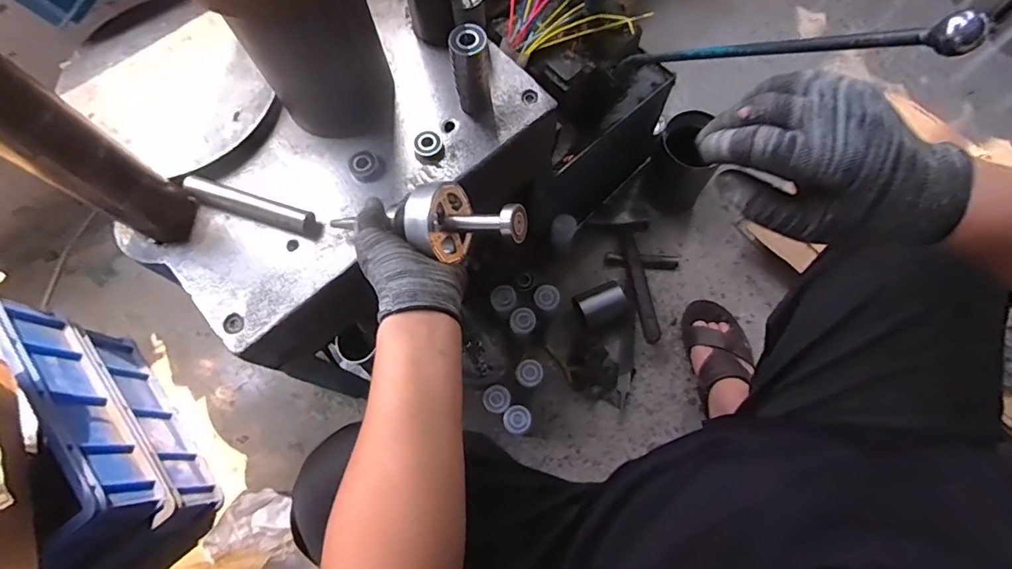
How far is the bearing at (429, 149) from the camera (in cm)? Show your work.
Edges: (428, 130), (428, 164)
Real size ≈ 3.8 cm
Apparent size = 164 - 130 = 34 px
Focal length ≈ 500 px
Depth = focal length * real size / apparent size = 500 * 3.8 / 34 = 55.9 cm
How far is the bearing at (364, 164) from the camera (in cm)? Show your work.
Edges: (348, 166), (384, 166)
Real size ≈ 4.1 cm
Apparent size = 384 - 348 = 36 px
Depth = focal length * real size / apparent size = 500 * 4.1 / 36 = 56.9 cm
